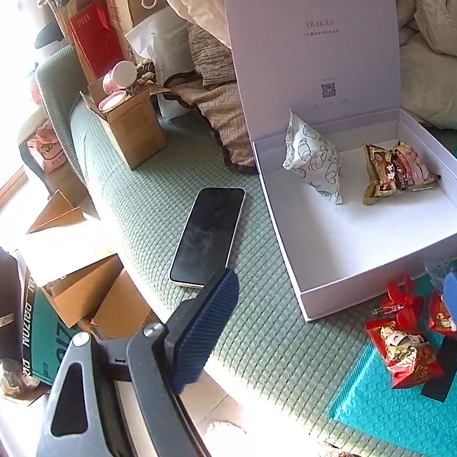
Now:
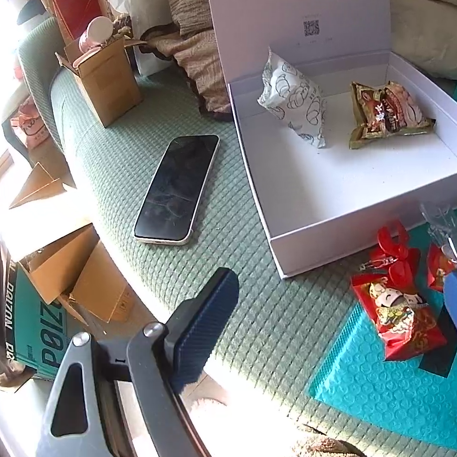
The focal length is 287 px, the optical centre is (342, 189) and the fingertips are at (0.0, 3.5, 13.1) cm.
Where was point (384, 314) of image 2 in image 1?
[392, 352]
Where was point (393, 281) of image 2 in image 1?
[399, 325]
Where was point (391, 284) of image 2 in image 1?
[398, 327]
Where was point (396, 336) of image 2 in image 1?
[402, 369]
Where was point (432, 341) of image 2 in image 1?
[432, 372]
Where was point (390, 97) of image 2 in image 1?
[400, 158]
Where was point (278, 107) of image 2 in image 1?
[300, 168]
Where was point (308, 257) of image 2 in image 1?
[329, 304]
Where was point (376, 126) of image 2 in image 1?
[387, 184]
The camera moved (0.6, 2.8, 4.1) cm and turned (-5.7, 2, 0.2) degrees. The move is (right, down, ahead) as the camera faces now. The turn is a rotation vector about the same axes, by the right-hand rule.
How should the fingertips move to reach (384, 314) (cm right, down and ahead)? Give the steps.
In image 1: (392, 352)
Lens distortion: too large to triangulate
Estimated depth: about 18.0 cm
Right of the camera: about 2.9 cm
Down from the camera: about 8.5 cm
Offset = (right, down, depth) - fingertips = (2.9, 8.5, 18.0) - (0.0, 3.5, 13.1) = (2.9, 5.0, 4.9) cm
Between the fingers? no
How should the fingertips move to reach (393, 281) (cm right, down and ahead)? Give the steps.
In image 1: (399, 325)
Lens distortion: too large to triangulate
Estimated depth: about 19.5 cm
Right of the camera: about 3.6 cm
Down from the camera: about 6.6 cm
Offset = (right, down, depth) - fingertips = (3.6, 6.6, 19.5) - (0.0, 3.5, 13.1) = (3.6, 3.1, 6.4) cm
Between the fingers? no
